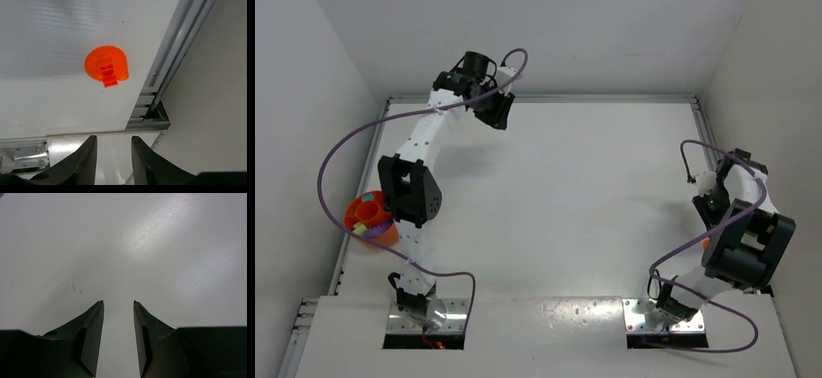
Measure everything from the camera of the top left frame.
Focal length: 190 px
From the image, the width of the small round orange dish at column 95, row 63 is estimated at 0.05 m.
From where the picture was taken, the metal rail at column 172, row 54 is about 0.24 m away.
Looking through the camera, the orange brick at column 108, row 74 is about 0.21 m away.
